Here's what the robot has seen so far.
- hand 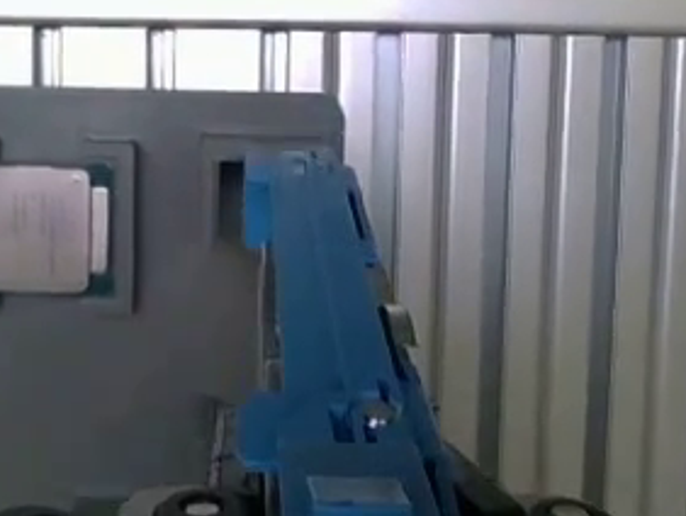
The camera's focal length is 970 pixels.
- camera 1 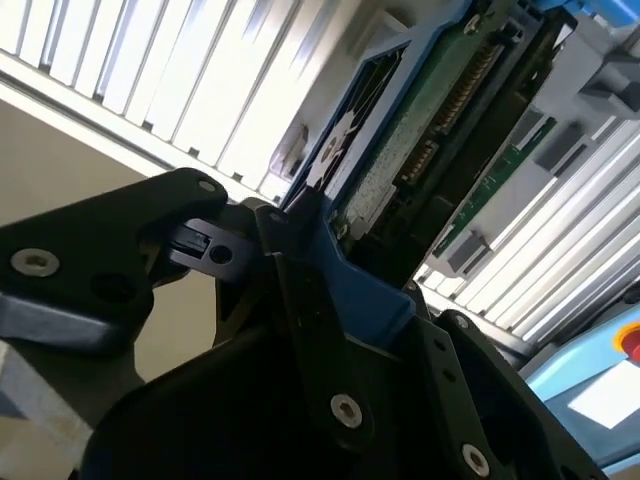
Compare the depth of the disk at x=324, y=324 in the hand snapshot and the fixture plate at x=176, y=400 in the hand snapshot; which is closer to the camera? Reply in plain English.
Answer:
Out of the disk at x=324, y=324 in the hand snapshot and the fixture plate at x=176, y=400 in the hand snapshot, closest to the camera is the disk.
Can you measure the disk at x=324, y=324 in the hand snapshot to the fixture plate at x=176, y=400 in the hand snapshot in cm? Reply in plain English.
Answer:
The disk at x=324, y=324 in the hand snapshot and the fixture plate at x=176, y=400 in the hand snapshot are 17.9 centimeters apart.
